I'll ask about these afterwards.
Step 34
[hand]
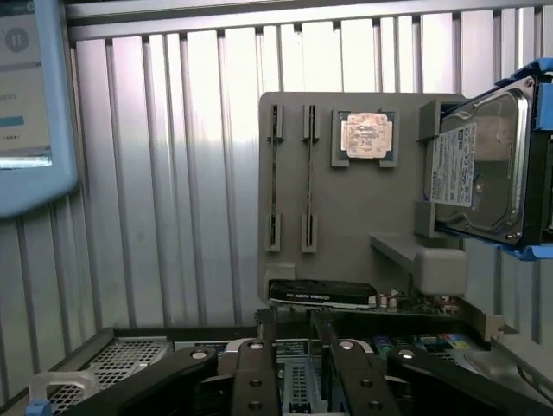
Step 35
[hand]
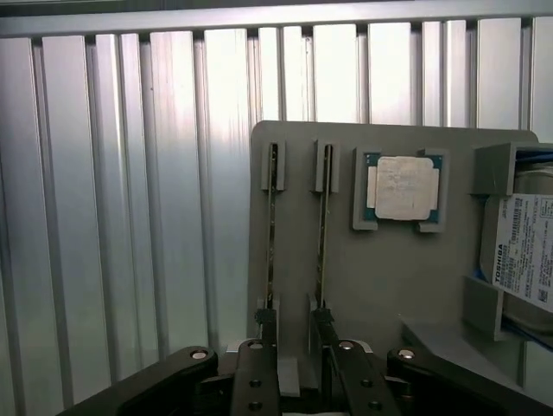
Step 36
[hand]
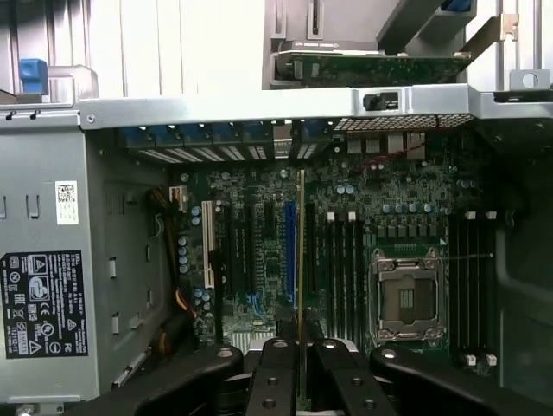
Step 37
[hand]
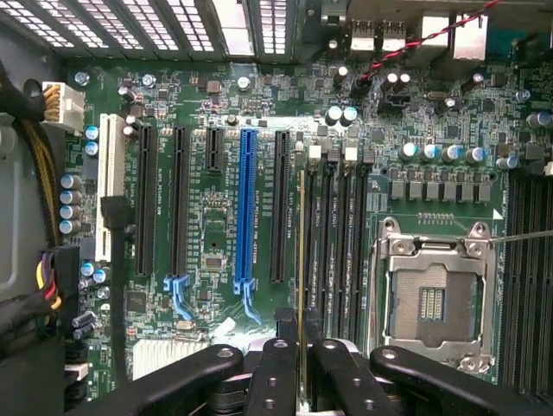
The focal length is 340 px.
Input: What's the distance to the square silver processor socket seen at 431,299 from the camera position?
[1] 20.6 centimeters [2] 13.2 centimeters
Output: [1] 20.6 centimeters
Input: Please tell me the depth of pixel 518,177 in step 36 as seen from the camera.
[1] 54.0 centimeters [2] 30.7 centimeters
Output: [2] 30.7 centimeters
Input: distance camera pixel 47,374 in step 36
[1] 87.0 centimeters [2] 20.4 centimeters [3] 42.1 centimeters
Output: [2] 20.4 centimeters
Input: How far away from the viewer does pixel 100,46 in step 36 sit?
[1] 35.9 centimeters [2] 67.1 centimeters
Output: [1] 35.9 centimeters
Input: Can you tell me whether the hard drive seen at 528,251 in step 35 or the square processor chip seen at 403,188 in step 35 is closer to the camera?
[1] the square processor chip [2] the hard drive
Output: [2] the hard drive
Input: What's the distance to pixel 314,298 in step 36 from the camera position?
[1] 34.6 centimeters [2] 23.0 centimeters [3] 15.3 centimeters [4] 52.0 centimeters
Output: [1] 34.6 centimeters
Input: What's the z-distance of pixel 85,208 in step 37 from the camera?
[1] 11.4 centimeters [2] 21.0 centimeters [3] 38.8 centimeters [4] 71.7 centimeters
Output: [2] 21.0 centimeters
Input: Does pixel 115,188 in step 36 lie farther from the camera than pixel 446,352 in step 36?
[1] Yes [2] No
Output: [2] No
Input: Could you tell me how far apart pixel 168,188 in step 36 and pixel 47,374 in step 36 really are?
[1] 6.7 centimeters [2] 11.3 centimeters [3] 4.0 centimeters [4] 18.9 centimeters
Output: [4] 18.9 centimeters
